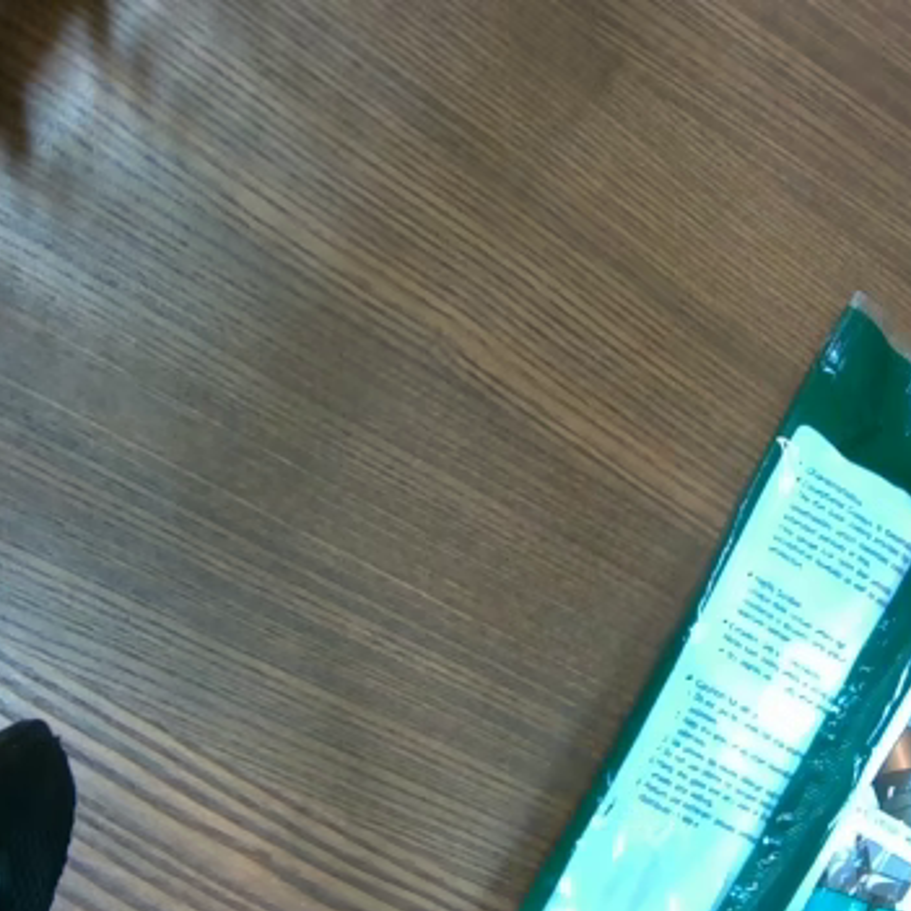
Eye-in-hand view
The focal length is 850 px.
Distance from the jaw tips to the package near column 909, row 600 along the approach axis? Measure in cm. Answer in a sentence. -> The along-axis distance from the fingertips to the package near column 909, row 600 works out to 13.5cm.
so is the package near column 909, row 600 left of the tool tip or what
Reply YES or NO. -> NO
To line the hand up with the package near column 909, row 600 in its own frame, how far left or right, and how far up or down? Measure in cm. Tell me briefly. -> Go 11.8cm to the right and 7.2cm down.
